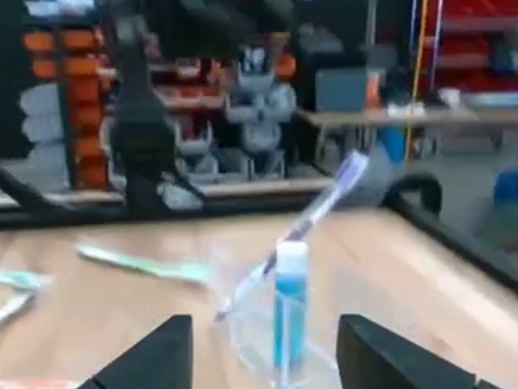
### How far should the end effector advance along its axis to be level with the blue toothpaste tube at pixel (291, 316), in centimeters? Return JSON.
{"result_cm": 22.6}

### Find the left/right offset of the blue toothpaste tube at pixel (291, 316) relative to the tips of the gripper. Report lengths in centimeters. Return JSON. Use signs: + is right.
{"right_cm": 4.3}

